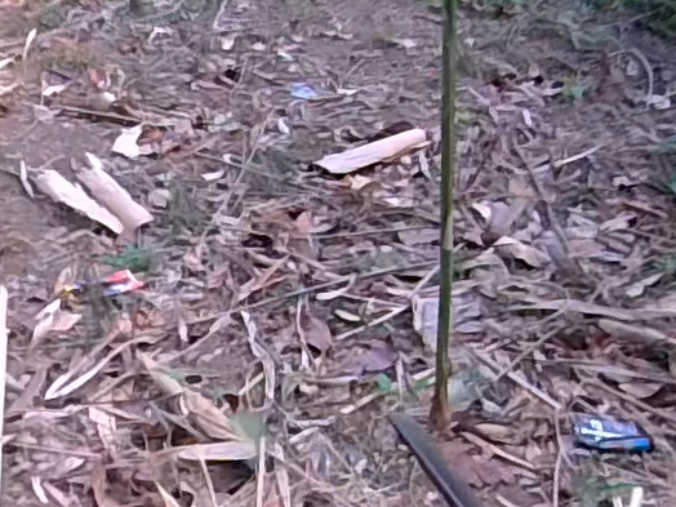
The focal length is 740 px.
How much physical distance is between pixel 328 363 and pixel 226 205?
1.769 feet

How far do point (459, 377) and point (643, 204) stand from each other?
2.588ft

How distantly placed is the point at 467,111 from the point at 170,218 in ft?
3.10

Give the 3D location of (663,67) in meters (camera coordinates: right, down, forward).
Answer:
(1.055, -0.603, 2.478)

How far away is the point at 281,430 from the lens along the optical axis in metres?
0.97

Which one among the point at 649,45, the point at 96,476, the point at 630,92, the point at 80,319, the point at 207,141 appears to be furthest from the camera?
the point at 649,45

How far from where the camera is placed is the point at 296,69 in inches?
92.64

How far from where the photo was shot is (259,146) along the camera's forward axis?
176.9cm

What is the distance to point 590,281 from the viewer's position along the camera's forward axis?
53.79 inches

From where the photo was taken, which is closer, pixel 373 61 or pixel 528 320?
pixel 528 320

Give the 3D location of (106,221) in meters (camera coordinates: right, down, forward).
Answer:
(-0.455, -0.063, 1.434)

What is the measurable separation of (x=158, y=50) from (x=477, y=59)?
3.588 ft

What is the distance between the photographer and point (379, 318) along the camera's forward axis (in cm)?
122.4

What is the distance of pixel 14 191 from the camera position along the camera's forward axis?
4.953ft

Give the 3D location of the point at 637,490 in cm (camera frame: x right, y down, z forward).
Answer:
(34.8, 27.6, 88.6)

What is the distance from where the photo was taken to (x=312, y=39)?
263.3cm

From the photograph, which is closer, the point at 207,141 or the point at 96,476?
the point at 96,476

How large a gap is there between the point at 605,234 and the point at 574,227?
6.1 centimetres

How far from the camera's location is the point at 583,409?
3.518ft

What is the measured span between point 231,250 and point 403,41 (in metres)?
1.53

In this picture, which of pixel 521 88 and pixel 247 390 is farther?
pixel 521 88

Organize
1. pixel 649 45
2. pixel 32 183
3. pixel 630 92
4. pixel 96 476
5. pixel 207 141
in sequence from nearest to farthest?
1. pixel 96 476
2. pixel 32 183
3. pixel 207 141
4. pixel 630 92
5. pixel 649 45

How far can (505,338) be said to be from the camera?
118.2 centimetres
